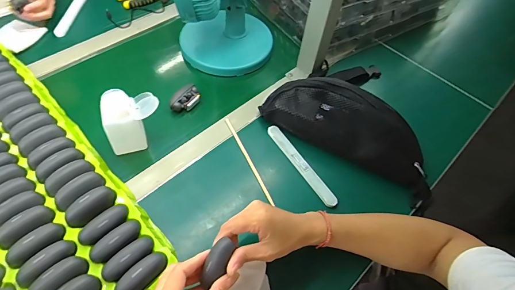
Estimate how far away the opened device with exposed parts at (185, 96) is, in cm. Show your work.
Edges: (171, 110), (197, 89)
Real span ~ 6.2 cm
Apparent span = sqrt((197 - 171)**2 + (110 - 89)**2) = 33 px
Focal length ~ 320 px
Depth = focal length * real span / apparent span = 320 * 6.2 / 33 = 60.1 cm
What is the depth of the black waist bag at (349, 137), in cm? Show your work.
Edges: (267, 97), (431, 201)
Real span ~ 31.6 cm
Apparent span = sqrt((431 - 267)**2 + (201 - 97)**2) = 194 px
Depth = focal length * real span / apparent span = 320 * 31.6 / 194 = 52.1 cm
